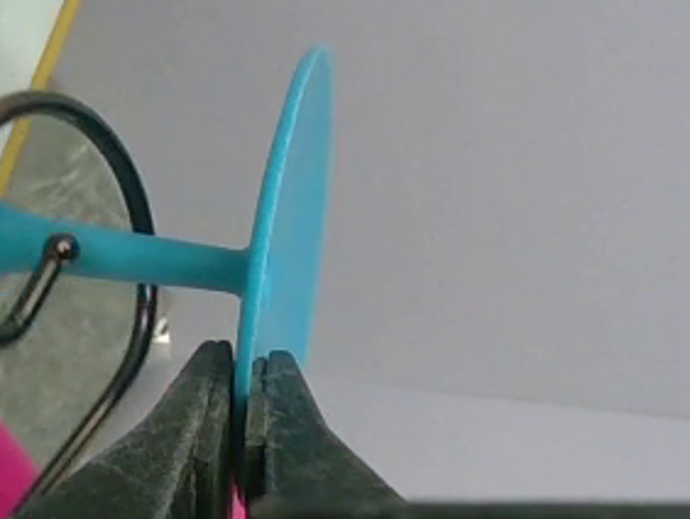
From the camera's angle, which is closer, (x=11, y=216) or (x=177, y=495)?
(x=177, y=495)

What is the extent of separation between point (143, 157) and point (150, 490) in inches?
23.37

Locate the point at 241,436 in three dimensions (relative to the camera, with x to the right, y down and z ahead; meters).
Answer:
(-0.013, 0.022, 0.117)

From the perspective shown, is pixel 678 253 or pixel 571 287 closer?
pixel 678 253

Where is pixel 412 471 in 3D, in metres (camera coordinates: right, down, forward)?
(0.046, 0.146, 0.671)

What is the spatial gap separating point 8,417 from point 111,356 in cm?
11.1

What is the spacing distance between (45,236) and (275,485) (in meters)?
0.081

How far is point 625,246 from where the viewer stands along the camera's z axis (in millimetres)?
577

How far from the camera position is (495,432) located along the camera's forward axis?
0.678 meters

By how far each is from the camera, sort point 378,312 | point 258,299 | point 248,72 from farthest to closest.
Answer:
point 378,312 > point 248,72 > point 258,299

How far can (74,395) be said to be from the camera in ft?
2.200

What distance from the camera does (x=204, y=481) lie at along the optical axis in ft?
0.317

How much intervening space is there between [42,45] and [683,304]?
39.7 cm

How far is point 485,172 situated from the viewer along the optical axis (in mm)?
574

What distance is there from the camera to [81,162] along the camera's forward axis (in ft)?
2.172

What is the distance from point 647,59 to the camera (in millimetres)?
492

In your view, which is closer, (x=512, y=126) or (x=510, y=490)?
(x=512, y=126)

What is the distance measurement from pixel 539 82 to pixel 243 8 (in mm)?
172

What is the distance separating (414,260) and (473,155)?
9.9 cm

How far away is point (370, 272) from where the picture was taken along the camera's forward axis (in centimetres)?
66.3

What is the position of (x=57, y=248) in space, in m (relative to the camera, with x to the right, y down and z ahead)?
(-0.046, -0.002, 0.152)

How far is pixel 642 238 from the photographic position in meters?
0.569

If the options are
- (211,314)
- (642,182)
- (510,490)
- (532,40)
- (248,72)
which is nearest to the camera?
(532,40)
